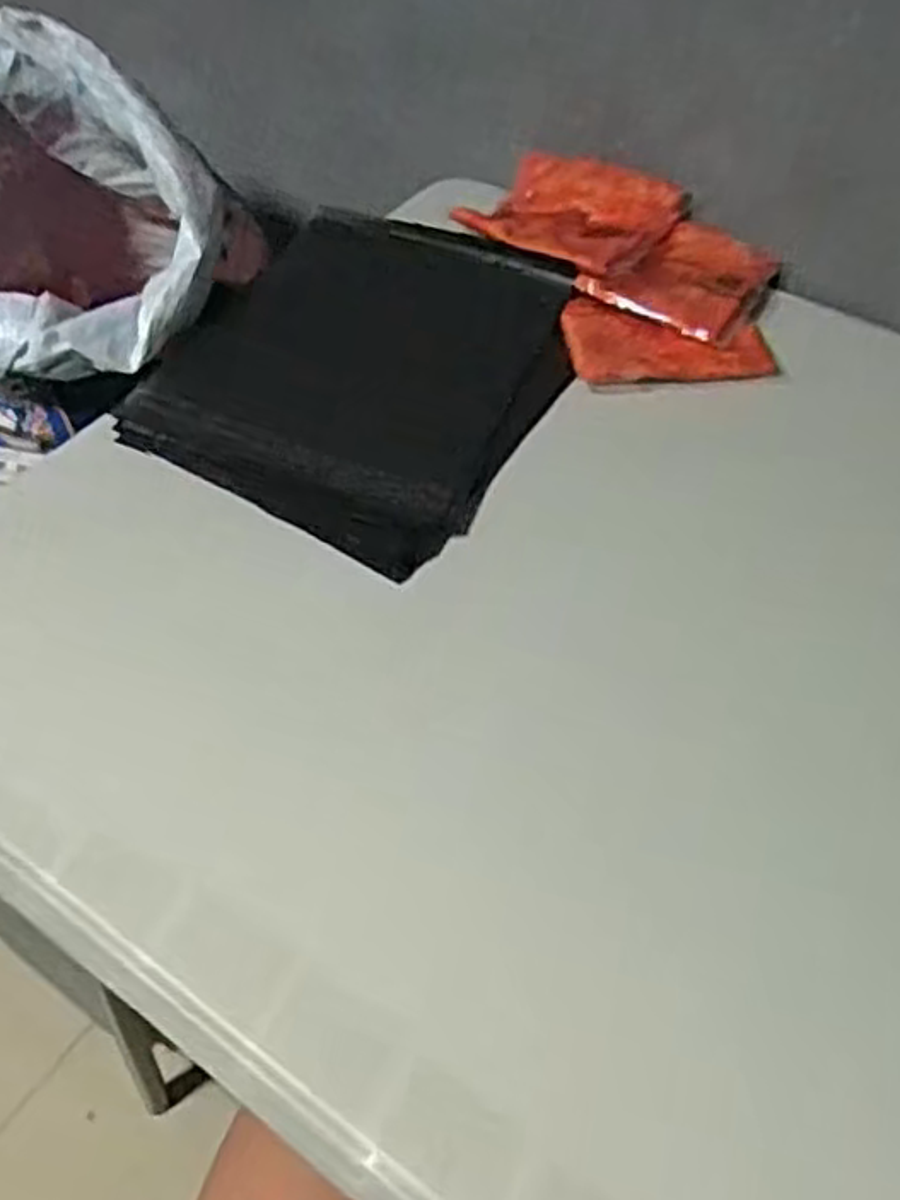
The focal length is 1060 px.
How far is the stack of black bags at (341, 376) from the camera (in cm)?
65.9
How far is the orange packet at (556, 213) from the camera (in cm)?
72.3
